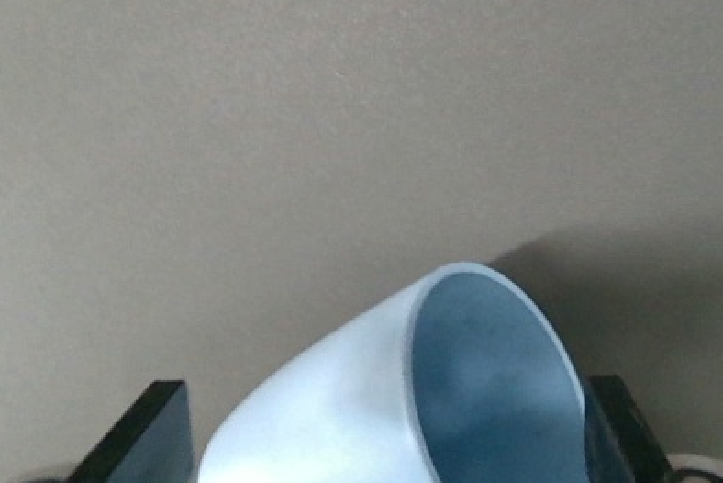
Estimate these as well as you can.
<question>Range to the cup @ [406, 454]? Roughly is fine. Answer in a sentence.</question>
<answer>The camera is separated from the cup @ [406, 454] by 15 cm.</answer>
